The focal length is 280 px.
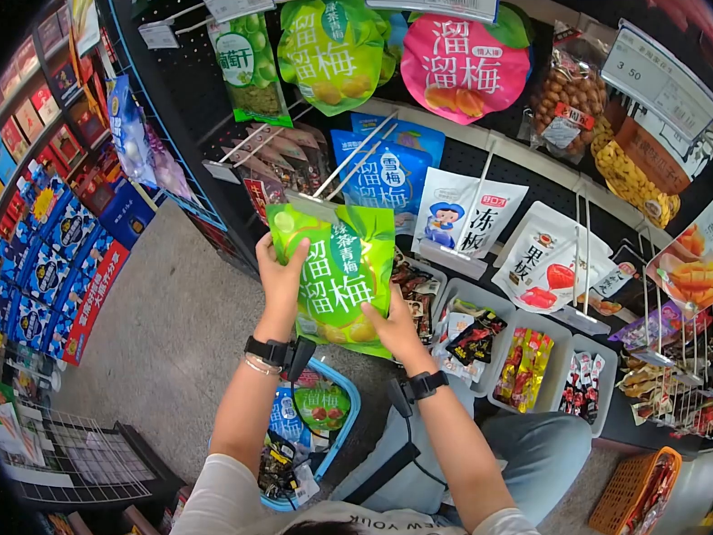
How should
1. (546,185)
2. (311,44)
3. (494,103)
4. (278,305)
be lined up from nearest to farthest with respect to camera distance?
(311,44)
(494,103)
(278,305)
(546,185)

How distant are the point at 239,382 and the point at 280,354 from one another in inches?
2.86

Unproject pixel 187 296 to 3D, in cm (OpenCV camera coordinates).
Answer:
(-77.9, 12.8, 111.6)

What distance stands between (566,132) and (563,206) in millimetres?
260

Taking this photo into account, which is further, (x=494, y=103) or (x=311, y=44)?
(x=494, y=103)

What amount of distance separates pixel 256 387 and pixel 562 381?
0.841 meters

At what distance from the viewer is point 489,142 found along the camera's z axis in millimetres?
420

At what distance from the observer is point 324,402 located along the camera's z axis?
0.715 meters

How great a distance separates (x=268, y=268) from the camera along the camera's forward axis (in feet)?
1.294

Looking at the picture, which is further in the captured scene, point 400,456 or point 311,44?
point 400,456

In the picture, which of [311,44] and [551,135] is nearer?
[311,44]

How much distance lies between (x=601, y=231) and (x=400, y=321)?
1.573 feet

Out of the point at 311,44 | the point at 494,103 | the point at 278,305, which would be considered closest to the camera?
the point at 311,44

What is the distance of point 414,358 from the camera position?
0.371m

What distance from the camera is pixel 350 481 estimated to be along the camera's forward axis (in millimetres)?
451

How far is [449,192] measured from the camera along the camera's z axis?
0.427 meters

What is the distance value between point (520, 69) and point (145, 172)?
56.6 cm

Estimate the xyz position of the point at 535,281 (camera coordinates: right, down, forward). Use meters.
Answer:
(0.333, 0.025, 0.446)

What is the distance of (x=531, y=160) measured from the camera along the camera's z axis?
0.402 meters

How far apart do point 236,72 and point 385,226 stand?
350 millimetres

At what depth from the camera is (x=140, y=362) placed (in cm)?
96.9

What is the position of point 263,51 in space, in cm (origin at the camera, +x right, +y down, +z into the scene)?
(-13.7, -30.0, 29.0)

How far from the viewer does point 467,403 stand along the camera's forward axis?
1.454 ft
